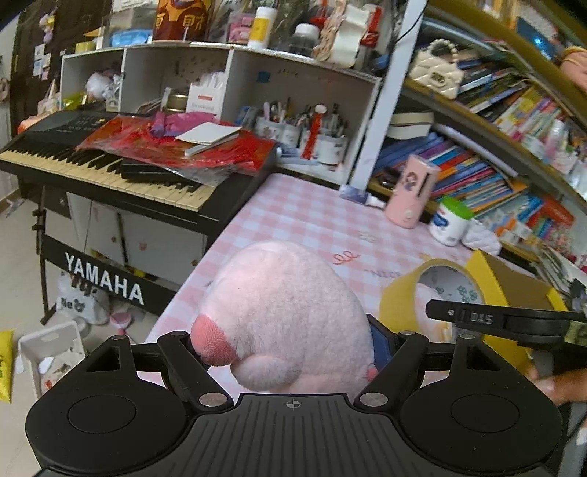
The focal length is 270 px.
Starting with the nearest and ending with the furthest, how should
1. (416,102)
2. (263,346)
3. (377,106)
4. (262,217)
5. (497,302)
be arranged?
(263,346) < (497,302) < (262,217) < (377,106) < (416,102)

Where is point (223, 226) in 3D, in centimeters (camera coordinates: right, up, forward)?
(-12.0, 4.6, 45.2)

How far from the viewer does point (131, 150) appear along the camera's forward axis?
46.7 cm

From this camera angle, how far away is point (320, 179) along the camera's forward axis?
2.457 feet

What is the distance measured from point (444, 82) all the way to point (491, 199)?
15.73 inches

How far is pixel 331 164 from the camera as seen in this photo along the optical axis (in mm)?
816

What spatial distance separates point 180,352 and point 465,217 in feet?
2.193

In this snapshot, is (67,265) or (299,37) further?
(67,265)

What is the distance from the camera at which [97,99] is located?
72.0 centimetres

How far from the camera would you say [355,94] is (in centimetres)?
77.1

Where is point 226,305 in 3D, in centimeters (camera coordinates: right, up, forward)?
(-2.6, -2.0, 10.2)

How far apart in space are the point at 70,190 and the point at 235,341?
618 mm

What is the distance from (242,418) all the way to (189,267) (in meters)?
1.080

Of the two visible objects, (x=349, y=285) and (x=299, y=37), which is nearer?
(x=349, y=285)

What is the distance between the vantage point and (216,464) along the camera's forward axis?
3.9 centimetres

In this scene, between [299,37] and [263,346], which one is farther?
[299,37]

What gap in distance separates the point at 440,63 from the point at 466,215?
0.374 meters

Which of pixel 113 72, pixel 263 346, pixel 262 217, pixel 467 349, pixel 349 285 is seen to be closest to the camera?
pixel 467 349

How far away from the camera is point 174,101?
767 millimetres

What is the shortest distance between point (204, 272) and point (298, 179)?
40.8 cm

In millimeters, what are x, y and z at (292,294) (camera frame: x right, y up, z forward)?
(-1, -16, 109)

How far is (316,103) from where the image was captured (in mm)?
813

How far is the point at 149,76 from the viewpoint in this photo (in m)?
0.745
